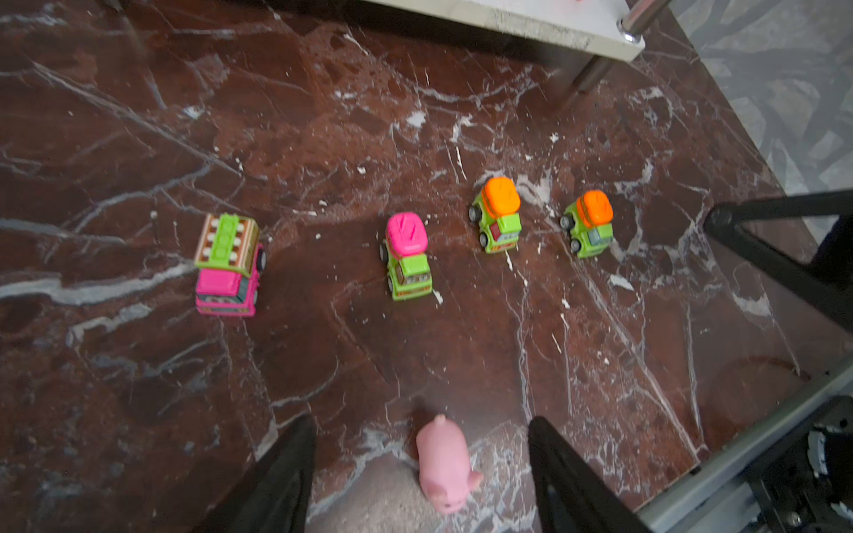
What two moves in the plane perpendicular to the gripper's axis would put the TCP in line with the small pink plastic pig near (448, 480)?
Right 1.4 centimetres, down 8.7 centimetres
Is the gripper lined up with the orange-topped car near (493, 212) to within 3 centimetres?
No
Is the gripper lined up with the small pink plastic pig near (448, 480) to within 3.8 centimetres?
No
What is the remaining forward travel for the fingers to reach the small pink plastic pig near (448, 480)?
About 3.8 centimetres
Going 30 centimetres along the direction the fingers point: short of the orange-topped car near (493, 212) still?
No
